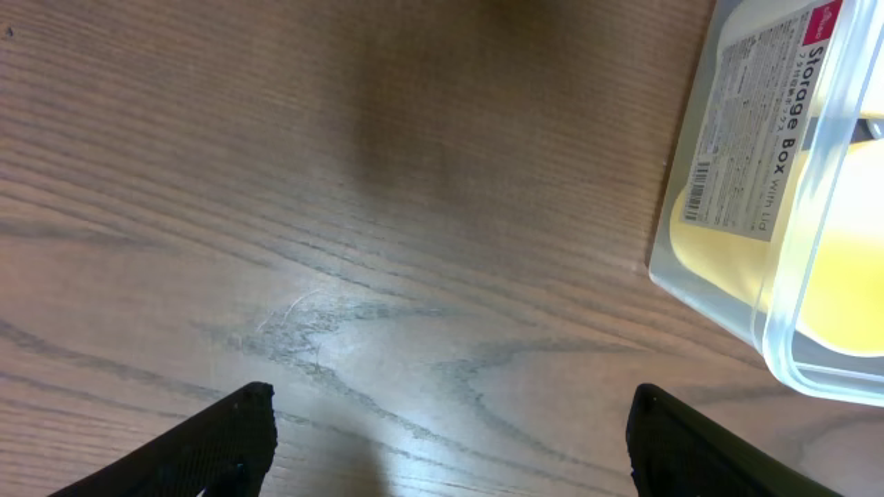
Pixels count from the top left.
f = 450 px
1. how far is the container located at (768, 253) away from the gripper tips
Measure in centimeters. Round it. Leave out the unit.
11
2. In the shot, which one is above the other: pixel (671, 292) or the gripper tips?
pixel (671, 292)
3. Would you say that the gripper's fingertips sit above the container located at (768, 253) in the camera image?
no
